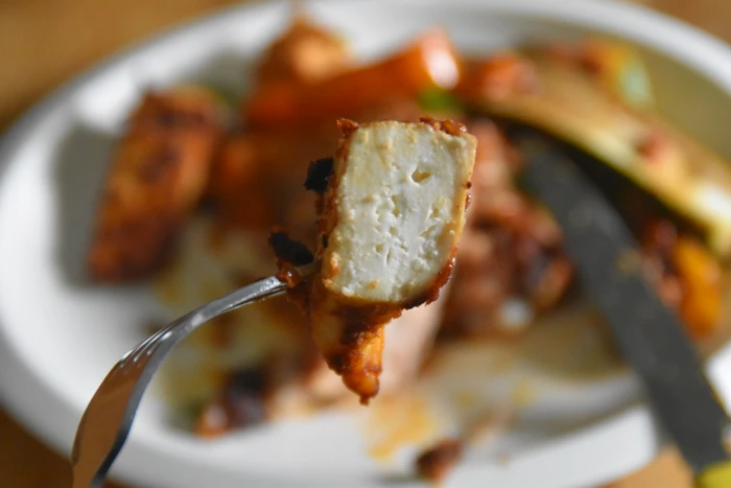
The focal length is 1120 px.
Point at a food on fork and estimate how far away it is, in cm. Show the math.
Pixel: (384, 234)
Edges: (343, 380), (420, 121)
Size in the image = √((420 - 343)² + (380 - 121)²) = 270 px
Real size ≈ 3.8 cm
Distance = focal length · real size / size in the image = 1120 · 3.8 / 270 = 15.8 cm
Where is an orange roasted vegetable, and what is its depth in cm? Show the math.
Pixel: (358, 87)
Edges: (245, 118), (456, 57)
Size in the image = √((456 - 245)² + (118 - 57)²) = 220 px
Real size ≈ 5.2 cm
Distance = focal length · real size / size in the image = 1120 · 5.2 / 220 = 26.5 cm
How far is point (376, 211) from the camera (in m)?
0.156
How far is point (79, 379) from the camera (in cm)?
22.6
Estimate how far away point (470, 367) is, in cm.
24.1
